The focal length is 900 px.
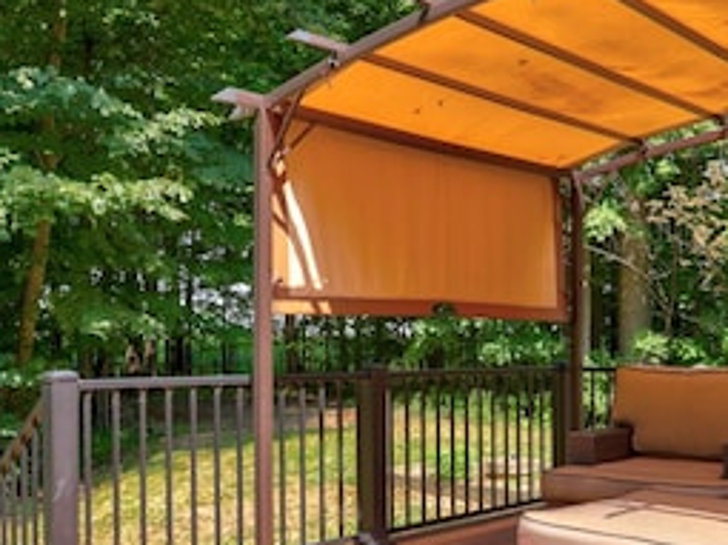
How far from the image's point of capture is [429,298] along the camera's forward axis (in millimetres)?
4976

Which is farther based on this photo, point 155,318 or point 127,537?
point 155,318

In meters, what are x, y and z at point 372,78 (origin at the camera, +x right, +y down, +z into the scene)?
(0.06, -0.84, 4.06)

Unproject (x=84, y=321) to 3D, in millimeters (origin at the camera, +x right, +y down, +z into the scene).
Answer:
(-2661, 500, 9038)

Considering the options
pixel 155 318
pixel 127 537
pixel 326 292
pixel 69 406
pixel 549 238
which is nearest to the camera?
pixel 69 406

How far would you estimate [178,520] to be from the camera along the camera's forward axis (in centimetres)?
850

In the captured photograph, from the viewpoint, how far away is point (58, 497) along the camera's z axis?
141 inches

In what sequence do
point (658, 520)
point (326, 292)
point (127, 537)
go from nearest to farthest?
point (658, 520) → point (326, 292) → point (127, 537)

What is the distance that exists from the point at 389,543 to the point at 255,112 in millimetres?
2311

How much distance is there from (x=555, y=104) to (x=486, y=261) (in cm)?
110

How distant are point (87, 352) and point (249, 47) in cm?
395

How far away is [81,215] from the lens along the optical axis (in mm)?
8646

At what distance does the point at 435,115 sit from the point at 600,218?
4.92 meters

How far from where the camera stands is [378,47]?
3650mm

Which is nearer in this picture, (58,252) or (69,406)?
(69,406)

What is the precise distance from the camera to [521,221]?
5464 mm

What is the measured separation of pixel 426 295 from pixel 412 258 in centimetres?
23

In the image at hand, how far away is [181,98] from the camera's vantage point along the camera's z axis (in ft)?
31.2

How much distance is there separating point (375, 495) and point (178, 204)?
5.41m

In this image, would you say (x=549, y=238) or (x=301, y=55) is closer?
(x=549, y=238)

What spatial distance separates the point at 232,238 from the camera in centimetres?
1003

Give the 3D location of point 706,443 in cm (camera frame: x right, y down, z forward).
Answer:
(175, 87, 435)

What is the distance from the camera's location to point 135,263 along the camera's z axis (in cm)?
928
